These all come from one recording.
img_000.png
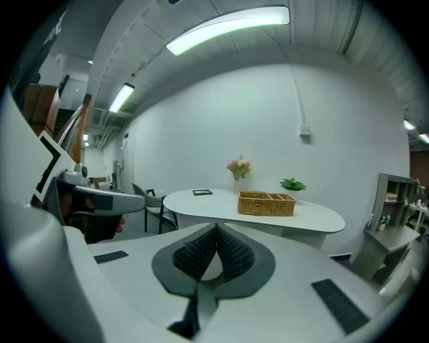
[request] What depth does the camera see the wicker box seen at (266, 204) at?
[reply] 49.5 cm
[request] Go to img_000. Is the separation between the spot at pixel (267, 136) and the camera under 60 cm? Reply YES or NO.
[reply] NO
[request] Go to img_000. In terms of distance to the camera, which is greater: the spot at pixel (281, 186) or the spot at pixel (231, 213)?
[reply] the spot at pixel (281, 186)
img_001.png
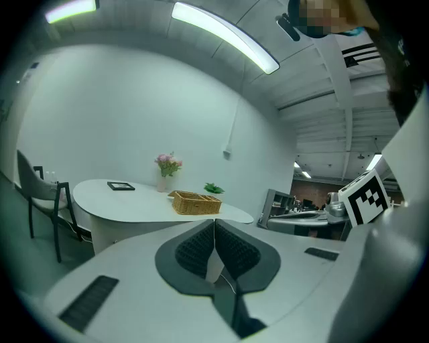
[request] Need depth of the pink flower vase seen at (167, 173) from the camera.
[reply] 80.9 cm
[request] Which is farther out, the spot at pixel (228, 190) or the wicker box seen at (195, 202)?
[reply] the spot at pixel (228, 190)
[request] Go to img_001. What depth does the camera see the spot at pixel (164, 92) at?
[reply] 84.6 cm
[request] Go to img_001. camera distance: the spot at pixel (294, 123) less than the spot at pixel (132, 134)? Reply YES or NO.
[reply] NO
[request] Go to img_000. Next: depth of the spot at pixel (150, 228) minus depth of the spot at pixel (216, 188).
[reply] 31.5 cm
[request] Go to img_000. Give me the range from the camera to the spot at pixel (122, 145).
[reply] 270.7 cm
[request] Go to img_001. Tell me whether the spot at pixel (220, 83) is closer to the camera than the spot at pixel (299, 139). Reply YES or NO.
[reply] YES
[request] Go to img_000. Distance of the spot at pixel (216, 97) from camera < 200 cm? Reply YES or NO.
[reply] YES
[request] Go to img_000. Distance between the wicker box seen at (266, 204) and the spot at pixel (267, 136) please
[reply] 68.7 cm
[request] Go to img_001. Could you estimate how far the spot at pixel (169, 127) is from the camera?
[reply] 91.1 cm
